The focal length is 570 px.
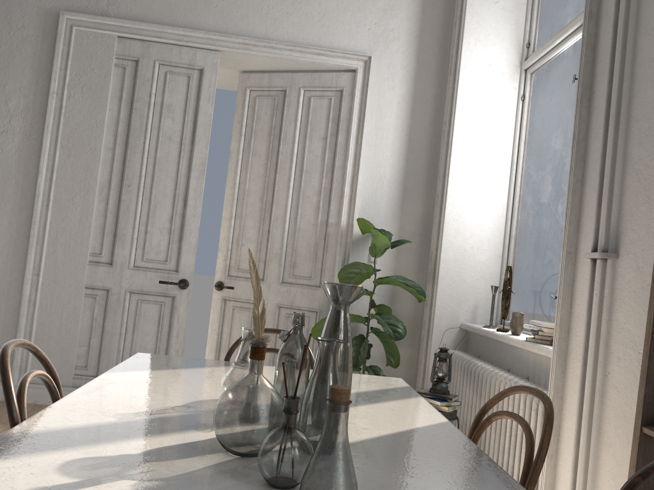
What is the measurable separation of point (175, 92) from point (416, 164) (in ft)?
6.45

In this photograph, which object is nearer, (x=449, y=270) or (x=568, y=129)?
(x=568, y=129)

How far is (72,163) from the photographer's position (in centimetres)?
426

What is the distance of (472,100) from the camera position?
4.17 metres

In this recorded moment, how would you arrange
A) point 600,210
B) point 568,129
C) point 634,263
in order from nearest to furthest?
1. point 634,263
2. point 600,210
3. point 568,129

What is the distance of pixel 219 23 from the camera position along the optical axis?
439cm

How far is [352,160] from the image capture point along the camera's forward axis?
444cm

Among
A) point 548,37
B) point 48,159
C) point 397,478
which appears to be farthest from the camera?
point 48,159

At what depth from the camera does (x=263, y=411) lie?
3.85 ft

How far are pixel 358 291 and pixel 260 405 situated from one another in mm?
452

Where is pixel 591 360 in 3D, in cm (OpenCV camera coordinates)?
(95, 40, 204)

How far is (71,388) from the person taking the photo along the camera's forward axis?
4.19m

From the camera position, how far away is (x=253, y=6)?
14.5ft

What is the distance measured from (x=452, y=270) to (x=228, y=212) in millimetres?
1901

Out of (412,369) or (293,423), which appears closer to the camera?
(293,423)

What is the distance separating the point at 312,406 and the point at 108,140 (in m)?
3.67

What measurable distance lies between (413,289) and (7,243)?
3.00 m

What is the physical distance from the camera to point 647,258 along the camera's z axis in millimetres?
1789

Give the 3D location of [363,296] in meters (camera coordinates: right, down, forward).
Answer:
(0.28, 0.37, 4.42)

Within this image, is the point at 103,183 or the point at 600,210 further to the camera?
the point at 103,183

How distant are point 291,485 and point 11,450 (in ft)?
1.80

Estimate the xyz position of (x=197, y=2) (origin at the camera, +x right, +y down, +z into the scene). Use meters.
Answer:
(-1.00, -1.92, 4.39)

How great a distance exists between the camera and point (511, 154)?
4177 millimetres
